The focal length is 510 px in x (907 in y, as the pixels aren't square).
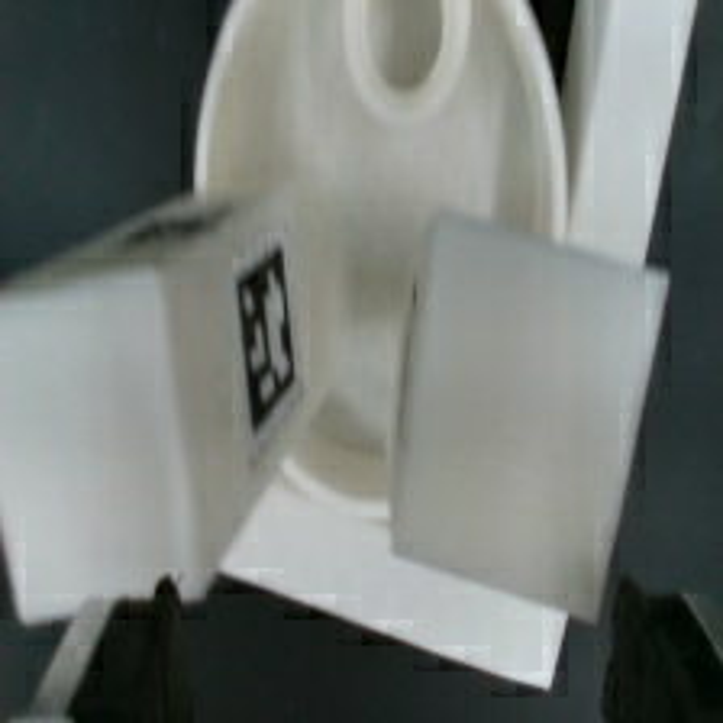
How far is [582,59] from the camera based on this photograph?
14.1 cm

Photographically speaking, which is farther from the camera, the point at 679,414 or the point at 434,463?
the point at 679,414

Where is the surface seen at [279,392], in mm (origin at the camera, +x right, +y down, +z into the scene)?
(-20, 5, 119)

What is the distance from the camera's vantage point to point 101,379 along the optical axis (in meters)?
0.085

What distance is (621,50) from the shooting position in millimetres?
128

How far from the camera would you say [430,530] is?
0.086 meters

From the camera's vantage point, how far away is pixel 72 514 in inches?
3.52

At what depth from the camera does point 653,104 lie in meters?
0.130

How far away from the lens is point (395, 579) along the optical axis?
159mm

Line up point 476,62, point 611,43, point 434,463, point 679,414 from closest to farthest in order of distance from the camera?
point 434,463 < point 611,43 < point 476,62 < point 679,414

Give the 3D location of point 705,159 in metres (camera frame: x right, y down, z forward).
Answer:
(0.105, -0.034, 0.158)

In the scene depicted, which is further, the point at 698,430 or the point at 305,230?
the point at 698,430

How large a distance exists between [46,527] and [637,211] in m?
0.140

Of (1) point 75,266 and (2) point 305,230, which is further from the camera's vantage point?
(2) point 305,230

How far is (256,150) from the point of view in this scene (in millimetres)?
156

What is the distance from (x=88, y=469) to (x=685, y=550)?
187 mm

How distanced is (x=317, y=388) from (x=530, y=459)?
68 millimetres

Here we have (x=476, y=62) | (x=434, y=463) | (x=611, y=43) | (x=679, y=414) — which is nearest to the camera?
(x=434, y=463)

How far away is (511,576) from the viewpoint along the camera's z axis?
8.5cm

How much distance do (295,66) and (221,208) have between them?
0.049 m

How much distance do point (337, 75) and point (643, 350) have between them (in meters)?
0.104

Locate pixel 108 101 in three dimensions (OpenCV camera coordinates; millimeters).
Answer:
(-86, -48, 171)

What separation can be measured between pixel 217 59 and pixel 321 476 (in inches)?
2.87
